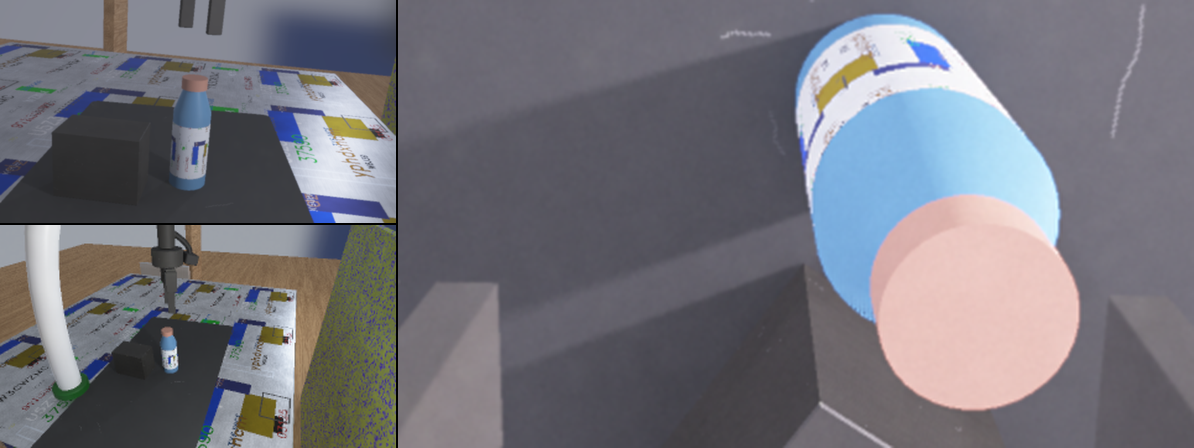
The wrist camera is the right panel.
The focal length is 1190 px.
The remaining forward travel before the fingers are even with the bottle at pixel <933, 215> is 6 cm.
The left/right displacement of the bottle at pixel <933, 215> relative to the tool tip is 2 cm right.
